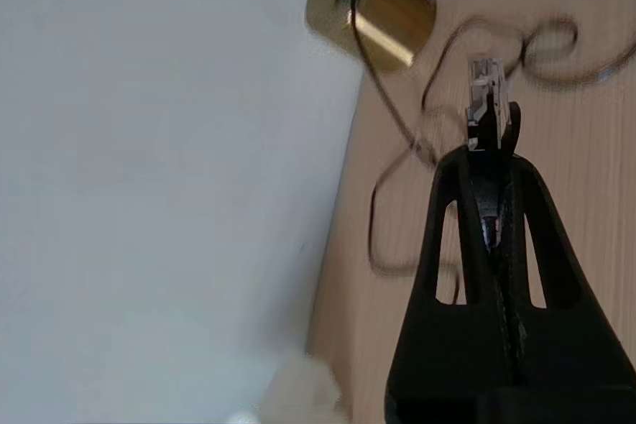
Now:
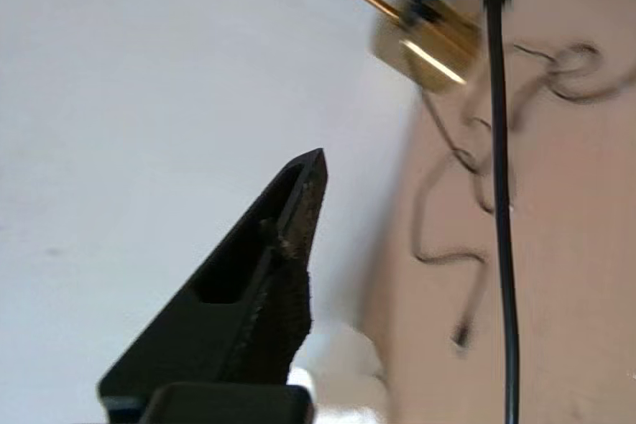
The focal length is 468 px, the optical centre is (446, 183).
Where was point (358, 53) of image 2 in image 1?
[294, 27]
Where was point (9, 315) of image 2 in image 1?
out of view
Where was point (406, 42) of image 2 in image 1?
[350, 16]
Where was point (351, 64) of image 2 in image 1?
[286, 41]
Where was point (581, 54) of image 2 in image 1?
[560, 29]
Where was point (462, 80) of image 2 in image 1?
[417, 59]
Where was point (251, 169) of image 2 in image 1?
[165, 174]
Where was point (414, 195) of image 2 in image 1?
[367, 194]
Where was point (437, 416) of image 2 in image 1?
out of view
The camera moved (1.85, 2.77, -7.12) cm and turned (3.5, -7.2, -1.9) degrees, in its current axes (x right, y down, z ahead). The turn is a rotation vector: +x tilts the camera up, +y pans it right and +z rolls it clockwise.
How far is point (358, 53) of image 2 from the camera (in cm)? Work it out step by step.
Match in image 1: (294, 27)
Lens distortion: small
Without the rotation = (294, 27) rotated by (-3.5, 7.2, 1.9) degrees = (363, 59)
Parallax in y = 59 − 53 = 6 px, too small to triangulate
Estimated depth ≈ 63.9 cm
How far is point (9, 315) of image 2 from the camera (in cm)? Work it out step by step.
Match in image 1: out of view, so can't triangulate
Estimated depth ≈ 38.4 cm
